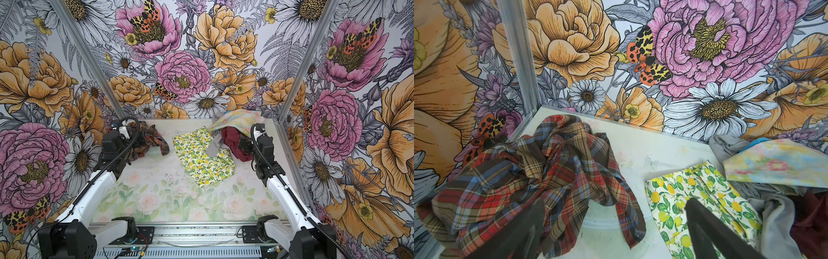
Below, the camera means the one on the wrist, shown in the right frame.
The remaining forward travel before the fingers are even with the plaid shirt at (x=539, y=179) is 12.1 cm.
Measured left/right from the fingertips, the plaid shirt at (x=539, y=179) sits 12.7 cm to the left.
